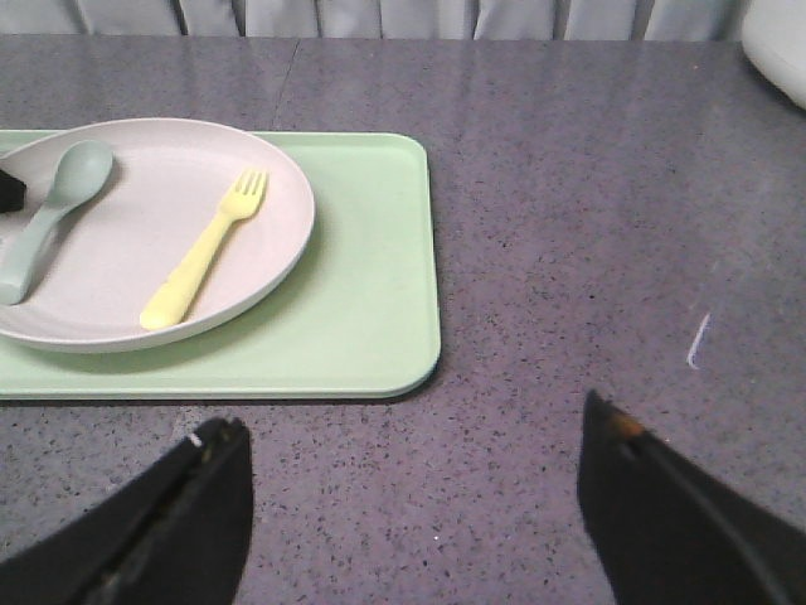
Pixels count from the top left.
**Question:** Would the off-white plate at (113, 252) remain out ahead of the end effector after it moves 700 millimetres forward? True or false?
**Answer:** False

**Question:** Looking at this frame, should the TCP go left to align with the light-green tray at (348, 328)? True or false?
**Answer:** True

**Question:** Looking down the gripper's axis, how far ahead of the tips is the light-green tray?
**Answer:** Approximately 233 millimetres

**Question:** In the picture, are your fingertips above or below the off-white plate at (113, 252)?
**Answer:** Below

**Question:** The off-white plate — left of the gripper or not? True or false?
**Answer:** True

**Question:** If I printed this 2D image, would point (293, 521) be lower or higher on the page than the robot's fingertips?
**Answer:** Lower

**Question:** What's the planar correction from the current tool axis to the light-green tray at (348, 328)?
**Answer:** Left 34 millimetres / down 78 millimetres

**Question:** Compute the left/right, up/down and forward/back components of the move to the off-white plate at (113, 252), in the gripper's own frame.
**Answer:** Left 193 millimetres / down 52 millimetres / forward 294 millimetres

